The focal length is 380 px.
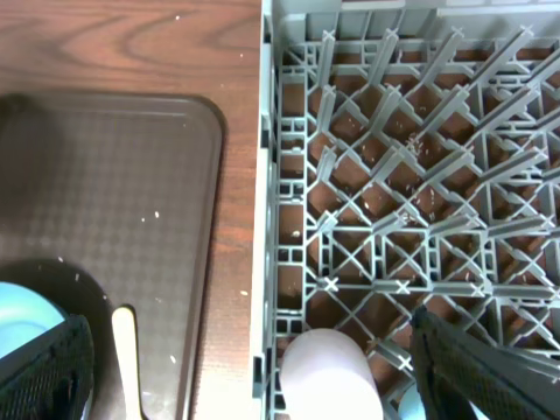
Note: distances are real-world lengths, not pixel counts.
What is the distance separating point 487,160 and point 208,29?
33.5 cm

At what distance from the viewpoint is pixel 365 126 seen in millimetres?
399

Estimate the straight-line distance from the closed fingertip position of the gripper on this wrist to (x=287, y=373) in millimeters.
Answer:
190

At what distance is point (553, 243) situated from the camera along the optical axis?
1.202 feet

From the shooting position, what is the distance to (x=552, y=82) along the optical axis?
0.400 metres

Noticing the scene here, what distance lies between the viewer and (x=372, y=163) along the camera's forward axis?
39.6 centimetres

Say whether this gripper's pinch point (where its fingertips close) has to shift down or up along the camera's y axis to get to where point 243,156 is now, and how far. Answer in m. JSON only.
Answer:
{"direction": "up", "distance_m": 0.092}

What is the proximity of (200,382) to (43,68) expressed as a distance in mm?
411

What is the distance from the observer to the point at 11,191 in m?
0.406

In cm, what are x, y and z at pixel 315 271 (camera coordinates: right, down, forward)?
(3.3, 5.9, 37.3)

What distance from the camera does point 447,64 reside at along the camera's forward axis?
0.407 meters

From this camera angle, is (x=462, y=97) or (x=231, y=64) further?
(x=231, y=64)

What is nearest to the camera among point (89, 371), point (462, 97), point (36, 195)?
point (89, 371)

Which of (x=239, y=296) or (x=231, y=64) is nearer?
(x=239, y=296)

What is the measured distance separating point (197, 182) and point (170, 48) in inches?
6.75

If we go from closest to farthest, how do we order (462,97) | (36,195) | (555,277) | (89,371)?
(89,371), (462,97), (555,277), (36,195)

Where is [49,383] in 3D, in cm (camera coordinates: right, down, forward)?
(-4.1, 3.1, 6.4)

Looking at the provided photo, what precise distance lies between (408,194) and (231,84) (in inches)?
8.89

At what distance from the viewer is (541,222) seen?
35.3 centimetres

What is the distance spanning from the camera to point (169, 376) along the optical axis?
365 millimetres

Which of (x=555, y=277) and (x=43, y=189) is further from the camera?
(x=43, y=189)

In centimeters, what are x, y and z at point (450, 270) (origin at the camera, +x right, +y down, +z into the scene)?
(15.8, 5.6, 37.0)

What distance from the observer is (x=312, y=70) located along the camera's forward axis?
1.338 feet

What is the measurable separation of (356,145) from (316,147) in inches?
1.56

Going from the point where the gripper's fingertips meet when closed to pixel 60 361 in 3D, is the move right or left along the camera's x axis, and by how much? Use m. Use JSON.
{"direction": "left", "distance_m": 0.032}

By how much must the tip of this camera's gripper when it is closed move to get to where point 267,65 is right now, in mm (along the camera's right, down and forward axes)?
(-1, -155, 223)

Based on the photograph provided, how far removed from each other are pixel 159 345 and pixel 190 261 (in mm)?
89
